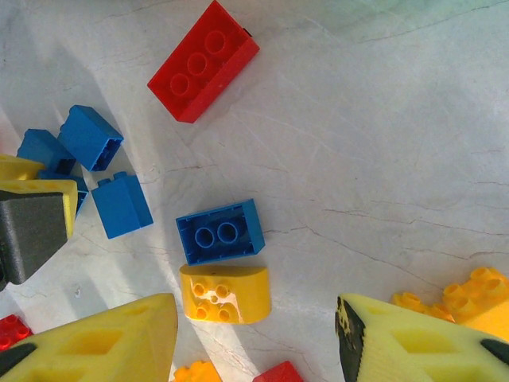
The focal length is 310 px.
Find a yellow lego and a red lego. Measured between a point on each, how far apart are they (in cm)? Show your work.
Yellow lego: at (225, 293), depth ≈ 19.7 cm
Red lego: at (204, 61), depth ≈ 18.2 cm
Gap across the image ≈ 14.0 cm
Depth gap = 19.7 − 18.2 = 1.5 cm
Total distance = √(gap across the image² + depth gap²) = √(14.0² + 1.5²) = 14.1 cm
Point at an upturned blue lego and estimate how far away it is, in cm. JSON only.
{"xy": [220, 231], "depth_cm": 19.1}
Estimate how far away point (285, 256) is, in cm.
20.3
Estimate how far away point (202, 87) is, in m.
0.187
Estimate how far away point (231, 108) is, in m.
0.202
